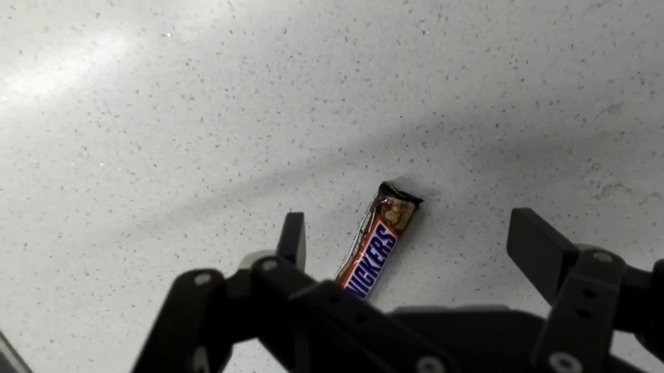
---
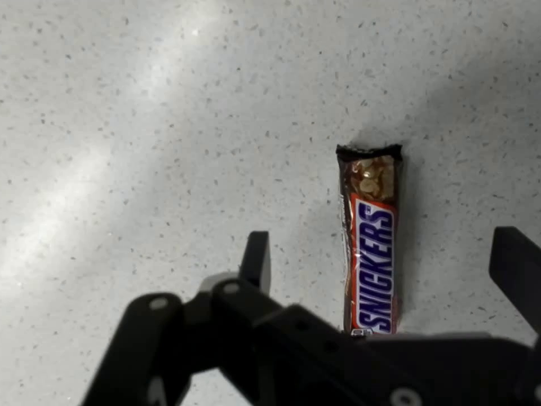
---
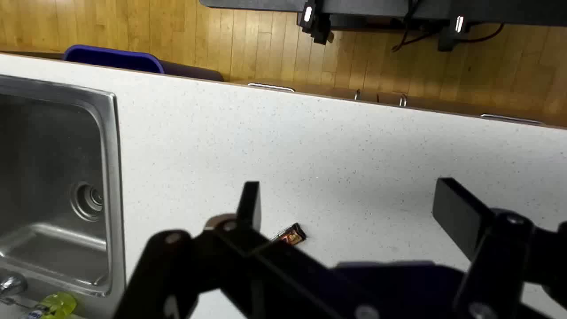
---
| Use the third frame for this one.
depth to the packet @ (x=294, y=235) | 55.8 cm |
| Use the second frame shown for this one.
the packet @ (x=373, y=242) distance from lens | 21.0 cm |
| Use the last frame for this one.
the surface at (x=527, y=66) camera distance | 120.4 cm |
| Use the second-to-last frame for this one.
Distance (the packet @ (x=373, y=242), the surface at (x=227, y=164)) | 9.0 cm |
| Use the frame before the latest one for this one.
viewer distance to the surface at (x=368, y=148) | 21.9 cm |
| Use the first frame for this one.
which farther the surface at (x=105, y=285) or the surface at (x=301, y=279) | the surface at (x=105, y=285) |
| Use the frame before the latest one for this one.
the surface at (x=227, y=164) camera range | 23.1 cm |
